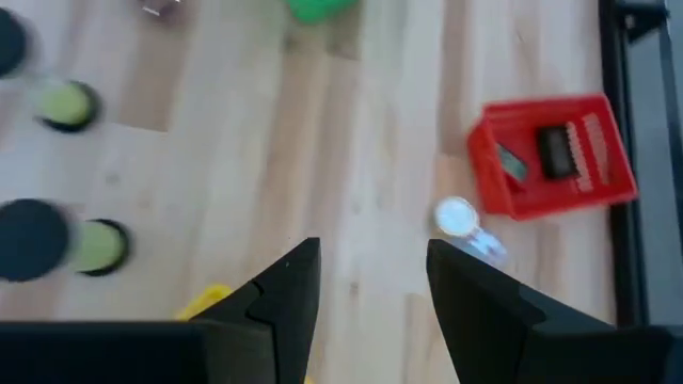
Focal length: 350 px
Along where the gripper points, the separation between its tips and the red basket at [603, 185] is 253 millimetres.
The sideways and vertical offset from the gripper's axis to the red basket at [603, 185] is 270 millimetres right and 66 millimetres down.
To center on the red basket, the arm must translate right.
